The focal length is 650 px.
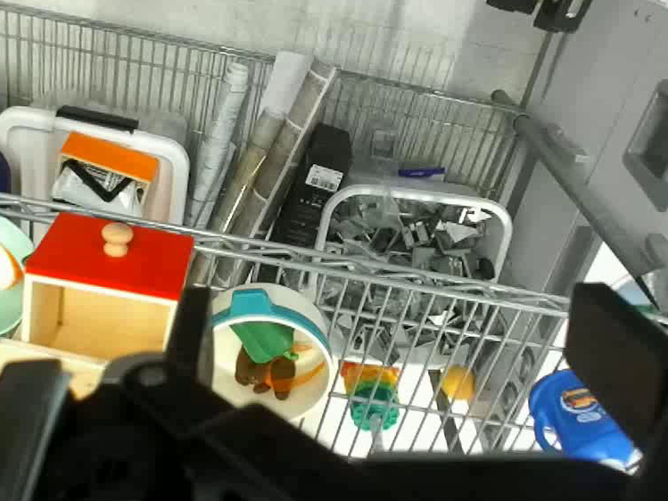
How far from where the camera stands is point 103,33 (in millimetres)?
1080

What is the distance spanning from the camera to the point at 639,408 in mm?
137

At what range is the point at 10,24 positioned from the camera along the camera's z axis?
107.4 cm

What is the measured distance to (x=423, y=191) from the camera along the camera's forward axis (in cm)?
103.4

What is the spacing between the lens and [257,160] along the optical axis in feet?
3.582

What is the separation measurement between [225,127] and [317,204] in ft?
0.656

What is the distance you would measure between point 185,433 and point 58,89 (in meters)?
1.175

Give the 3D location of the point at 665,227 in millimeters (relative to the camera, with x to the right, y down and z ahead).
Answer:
(369, -26, 769)

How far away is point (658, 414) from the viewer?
5.16 inches

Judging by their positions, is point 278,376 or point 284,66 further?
point 284,66

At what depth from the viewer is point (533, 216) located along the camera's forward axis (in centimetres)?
108.9

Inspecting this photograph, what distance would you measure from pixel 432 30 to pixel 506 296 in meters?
0.691

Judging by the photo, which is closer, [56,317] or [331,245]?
[56,317]

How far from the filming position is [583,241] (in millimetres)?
929

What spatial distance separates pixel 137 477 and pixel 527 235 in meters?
1.045

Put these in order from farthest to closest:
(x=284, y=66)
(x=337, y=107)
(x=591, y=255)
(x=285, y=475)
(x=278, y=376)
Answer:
1. (x=337, y=107)
2. (x=284, y=66)
3. (x=591, y=255)
4. (x=278, y=376)
5. (x=285, y=475)

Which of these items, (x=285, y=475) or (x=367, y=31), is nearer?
(x=285, y=475)

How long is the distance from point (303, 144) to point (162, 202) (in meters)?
0.253

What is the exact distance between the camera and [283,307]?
20.97 inches

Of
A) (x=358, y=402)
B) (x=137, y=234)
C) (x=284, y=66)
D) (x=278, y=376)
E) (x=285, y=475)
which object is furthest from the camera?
(x=358, y=402)

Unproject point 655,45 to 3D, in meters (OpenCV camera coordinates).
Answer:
(0.395, -0.253, 0.844)

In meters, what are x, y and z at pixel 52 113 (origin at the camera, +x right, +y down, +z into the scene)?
(-0.402, -0.196, 0.899)

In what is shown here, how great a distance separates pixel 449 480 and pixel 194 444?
0.119 feet
